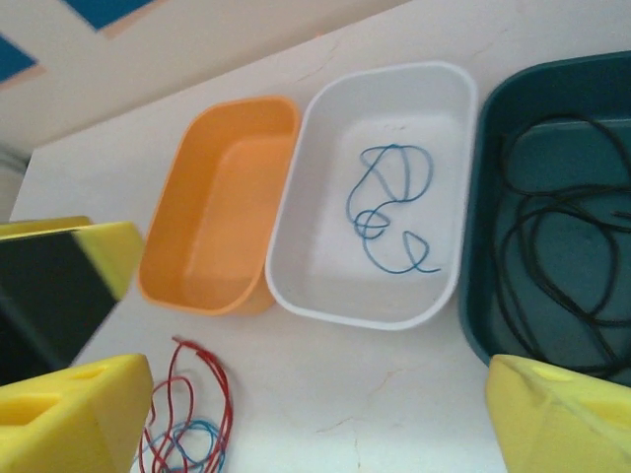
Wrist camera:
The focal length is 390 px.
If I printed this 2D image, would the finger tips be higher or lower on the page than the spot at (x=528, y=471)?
higher

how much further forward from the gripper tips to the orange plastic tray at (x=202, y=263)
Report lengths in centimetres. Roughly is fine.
roughly 33 centimetres

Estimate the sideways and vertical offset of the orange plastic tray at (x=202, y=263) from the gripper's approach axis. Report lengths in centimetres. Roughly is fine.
14 centimetres left; 16 centimetres down

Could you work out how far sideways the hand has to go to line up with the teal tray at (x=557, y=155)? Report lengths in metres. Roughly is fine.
0.21 metres right

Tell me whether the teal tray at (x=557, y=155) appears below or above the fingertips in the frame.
above

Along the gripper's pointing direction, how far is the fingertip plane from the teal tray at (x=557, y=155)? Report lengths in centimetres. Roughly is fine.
roughly 26 centimetres

